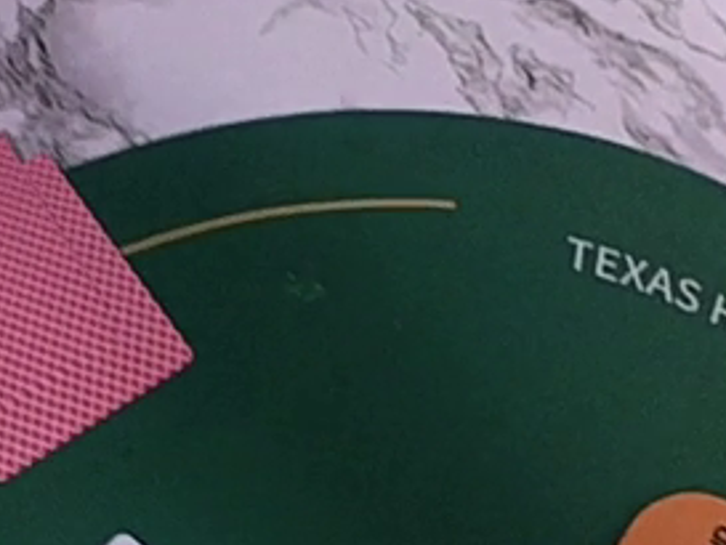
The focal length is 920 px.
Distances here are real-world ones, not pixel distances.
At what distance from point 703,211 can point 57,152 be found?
0.205m

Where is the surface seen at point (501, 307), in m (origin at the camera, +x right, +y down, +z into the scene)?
(0.039, 0.010, 0.257)

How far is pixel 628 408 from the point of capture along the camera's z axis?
9.59 inches

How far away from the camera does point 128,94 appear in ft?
0.949

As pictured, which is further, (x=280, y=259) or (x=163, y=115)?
(x=163, y=115)

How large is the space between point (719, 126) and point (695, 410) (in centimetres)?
11.2

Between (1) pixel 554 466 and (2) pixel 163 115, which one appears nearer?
(1) pixel 554 466

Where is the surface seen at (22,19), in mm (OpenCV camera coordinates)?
(-120, -92, 305)

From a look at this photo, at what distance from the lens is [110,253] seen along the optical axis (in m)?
0.255

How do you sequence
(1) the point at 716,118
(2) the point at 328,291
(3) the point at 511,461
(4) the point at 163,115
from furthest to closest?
(1) the point at 716,118 → (4) the point at 163,115 → (2) the point at 328,291 → (3) the point at 511,461

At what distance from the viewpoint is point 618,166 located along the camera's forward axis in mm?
287

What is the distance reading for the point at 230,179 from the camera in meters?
0.272

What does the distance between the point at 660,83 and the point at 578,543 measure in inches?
6.69

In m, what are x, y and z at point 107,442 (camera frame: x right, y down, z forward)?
(-0.066, 0.044, 0.227)

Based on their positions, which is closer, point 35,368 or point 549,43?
point 35,368

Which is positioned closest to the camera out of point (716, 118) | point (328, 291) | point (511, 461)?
point (511, 461)

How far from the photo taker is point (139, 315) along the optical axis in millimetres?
246

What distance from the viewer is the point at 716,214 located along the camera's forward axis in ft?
0.921

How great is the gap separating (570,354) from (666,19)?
0.155 m

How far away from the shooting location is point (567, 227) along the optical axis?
273 millimetres

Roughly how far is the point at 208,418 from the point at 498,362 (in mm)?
79

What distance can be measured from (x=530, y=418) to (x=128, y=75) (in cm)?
16.9

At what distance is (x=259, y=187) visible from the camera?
27.1cm
